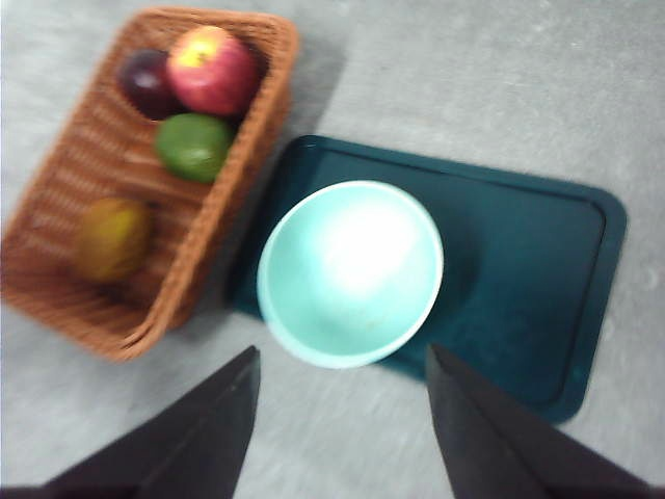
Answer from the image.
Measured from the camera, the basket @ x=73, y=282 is forty-two centimetres away.
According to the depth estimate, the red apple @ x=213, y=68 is thirty-seven centimetres from the camera.
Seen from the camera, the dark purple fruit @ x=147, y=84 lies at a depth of thirty-nine centimetres.
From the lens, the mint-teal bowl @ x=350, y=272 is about thirty-five centimetres away.
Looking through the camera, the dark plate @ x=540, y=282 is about thirty-two centimetres away.
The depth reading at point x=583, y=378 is twenty-nine centimetres.
